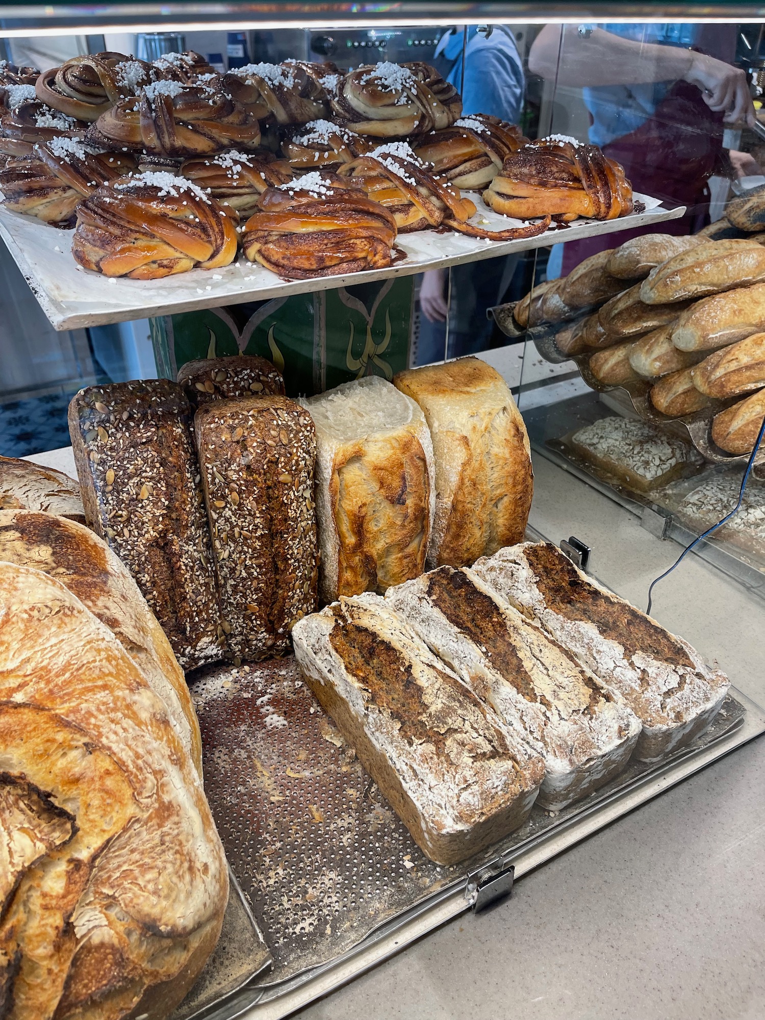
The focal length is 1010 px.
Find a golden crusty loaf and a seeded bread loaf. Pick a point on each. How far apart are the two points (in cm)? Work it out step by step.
Golden crusty loaf: pixel (417, 728), depth: about 70.6 cm
Seeded bread loaf: pixel (151, 504), depth: about 76.1 cm
Offset across the image: about 25.4 cm
Depth offset = 76.1 - 70.6 = 5.5 cm
Total distance = sqrt(offset across the image^2 + depth offset^2) = sqrt(25.4^2 + 5.5^2) = 26.0 cm
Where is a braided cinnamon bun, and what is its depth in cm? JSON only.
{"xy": [175, 122], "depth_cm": 77.1}
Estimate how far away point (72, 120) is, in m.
0.856
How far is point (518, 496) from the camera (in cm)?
91.4
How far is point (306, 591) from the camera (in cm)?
84.5
